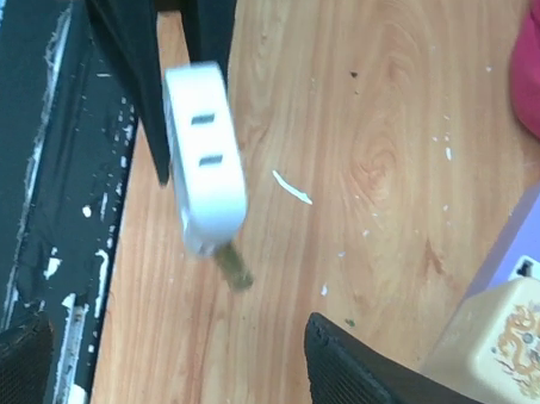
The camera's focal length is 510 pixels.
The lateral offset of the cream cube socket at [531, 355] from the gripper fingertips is 150 mm right.
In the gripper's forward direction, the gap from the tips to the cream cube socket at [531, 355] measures 29 mm.
